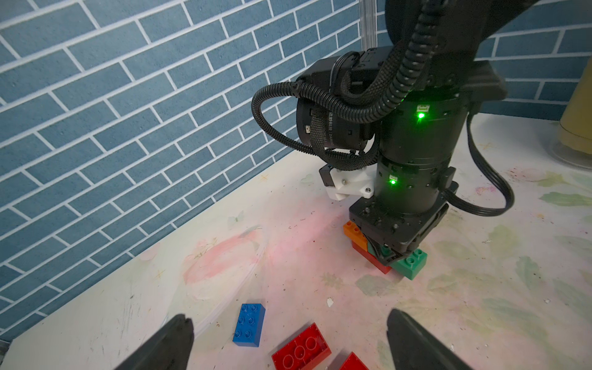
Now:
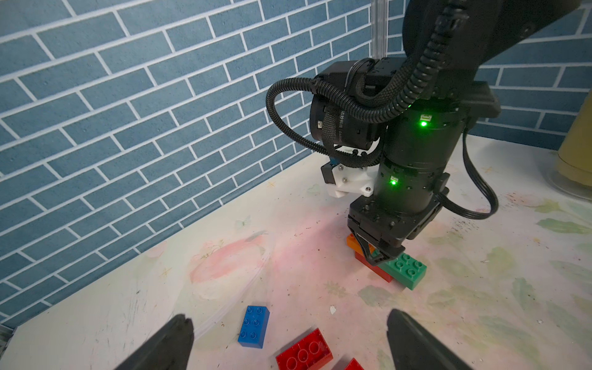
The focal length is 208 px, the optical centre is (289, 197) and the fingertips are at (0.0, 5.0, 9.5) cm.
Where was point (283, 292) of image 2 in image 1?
[279, 287]
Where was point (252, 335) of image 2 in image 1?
[247, 334]
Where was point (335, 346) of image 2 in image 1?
[334, 340]
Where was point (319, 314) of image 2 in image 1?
[316, 307]
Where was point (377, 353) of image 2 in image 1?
[377, 345]
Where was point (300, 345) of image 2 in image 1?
[297, 341]
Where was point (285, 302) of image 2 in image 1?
[281, 297]
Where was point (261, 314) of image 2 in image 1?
[256, 312]
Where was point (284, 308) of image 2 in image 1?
[280, 304]
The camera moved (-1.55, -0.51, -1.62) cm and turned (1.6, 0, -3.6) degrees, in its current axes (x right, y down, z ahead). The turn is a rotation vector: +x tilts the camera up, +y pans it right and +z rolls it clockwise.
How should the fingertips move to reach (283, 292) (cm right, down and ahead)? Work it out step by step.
Match in image 1: (279, 287)
Lens distortion: small
Without the rotation = (279, 287) rotated by (-1.6, 0, 3.6) degrees = (273, 293)
Shift in x = 273 - 283 = -10 px
Pixels from centre = 273 - 289 = -16 px
Depth = (focal length * move right - pixels from centre * move ahead) / shift = (208 * (-1.55) - (-16) * (-1.62)) / (-10) = (-322.4 - 25.92) / (-10) = -348.32 / (-10) = 34.8 cm
Right of the camera: about -0.9 cm
Down from the camera: about 14.7 cm
From the fingertips = (right, down, depth) - fingertips = (-0.9, 14.7, 34.8) - (0.0, 5.0, 9.5) = (-0.9, 9.7, 25.3) cm
Would the fingertips close on that exact spot? no
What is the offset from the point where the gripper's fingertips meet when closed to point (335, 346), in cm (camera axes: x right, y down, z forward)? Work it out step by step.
Match in image 1: (334, 340)
Lens distortion: small
Without the rotation = (334, 340) rotated by (-1.6, 0, 3.6) degrees = (325, 351)
Shift in x = 325 - 335 = -10 px
Pixels from centre = 325 - 289 = 36 px
Depth = (focal length * move right - pixels from centre * move ahead) / shift = (208 * (-1.55) - 36 * (-1.62)) / (-10) = (-322.4 - (-58.32)) / (-10) = -264.08 / (-10) = 26.4 cm
Right of the camera: about 5.9 cm
Down from the camera: about 17.6 cm
From the fingertips = (right, down, depth) - fingertips = (5.9, 17.6, 26.4) - (0.0, 5.0, 9.5) = (5.9, 12.6, 16.9) cm
Would the fingertips close on that exact spot? no
